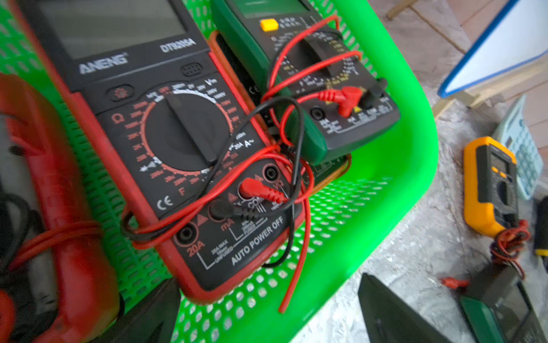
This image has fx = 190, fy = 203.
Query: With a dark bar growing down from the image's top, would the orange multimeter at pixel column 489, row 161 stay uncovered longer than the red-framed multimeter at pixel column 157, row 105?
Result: yes
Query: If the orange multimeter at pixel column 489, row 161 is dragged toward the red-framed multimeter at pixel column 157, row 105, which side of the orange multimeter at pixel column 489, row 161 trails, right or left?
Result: right
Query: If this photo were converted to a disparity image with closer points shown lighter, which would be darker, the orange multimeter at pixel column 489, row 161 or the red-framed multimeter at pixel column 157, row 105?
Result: the orange multimeter
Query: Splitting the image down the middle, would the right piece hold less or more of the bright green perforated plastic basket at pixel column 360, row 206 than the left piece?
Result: more
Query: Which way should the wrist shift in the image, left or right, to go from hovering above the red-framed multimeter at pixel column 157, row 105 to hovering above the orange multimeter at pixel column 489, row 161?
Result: right
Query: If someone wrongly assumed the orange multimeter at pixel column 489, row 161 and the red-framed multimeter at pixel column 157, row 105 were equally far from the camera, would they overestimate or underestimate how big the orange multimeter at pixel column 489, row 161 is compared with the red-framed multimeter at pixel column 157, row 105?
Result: underestimate
